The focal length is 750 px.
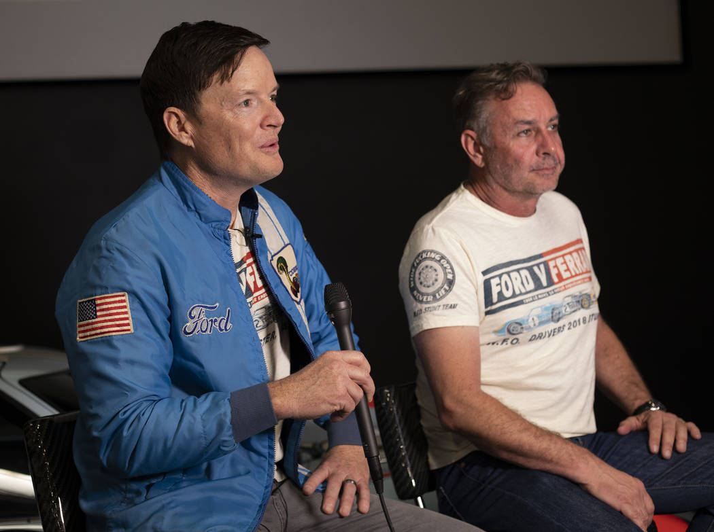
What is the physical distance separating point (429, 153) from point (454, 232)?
2227 millimetres

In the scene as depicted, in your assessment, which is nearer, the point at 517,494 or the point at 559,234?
the point at 517,494

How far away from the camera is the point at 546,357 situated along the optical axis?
1.83m

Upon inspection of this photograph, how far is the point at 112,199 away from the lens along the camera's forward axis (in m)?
3.76

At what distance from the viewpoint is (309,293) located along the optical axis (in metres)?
1.66

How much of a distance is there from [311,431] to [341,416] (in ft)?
5.65

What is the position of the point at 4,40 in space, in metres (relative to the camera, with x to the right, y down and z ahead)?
(-1.63, -1.04, 3.46)

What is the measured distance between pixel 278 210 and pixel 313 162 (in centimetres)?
227

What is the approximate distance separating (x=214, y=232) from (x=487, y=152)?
90 cm

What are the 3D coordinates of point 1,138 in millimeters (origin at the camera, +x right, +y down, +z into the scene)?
(-1719, -617, 3623)

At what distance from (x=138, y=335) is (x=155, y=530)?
0.32 m

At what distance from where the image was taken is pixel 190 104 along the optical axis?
141 cm

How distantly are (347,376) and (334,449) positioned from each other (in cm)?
35

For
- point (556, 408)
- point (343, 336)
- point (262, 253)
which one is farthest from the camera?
point (556, 408)

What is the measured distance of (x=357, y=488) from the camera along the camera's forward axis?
4.77 ft

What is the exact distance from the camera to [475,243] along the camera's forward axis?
1832 millimetres

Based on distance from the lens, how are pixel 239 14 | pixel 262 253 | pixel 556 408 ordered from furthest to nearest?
pixel 239 14 → pixel 556 408 → pixel 262 253

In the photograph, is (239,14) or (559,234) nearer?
(559,234)

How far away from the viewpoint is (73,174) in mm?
3727

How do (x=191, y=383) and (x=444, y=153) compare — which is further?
(x=444, y=153)

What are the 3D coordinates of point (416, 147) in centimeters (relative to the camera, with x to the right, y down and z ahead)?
(32, -63, 398)

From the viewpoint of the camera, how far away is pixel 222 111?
1399mm

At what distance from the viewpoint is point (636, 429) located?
192 centimetres
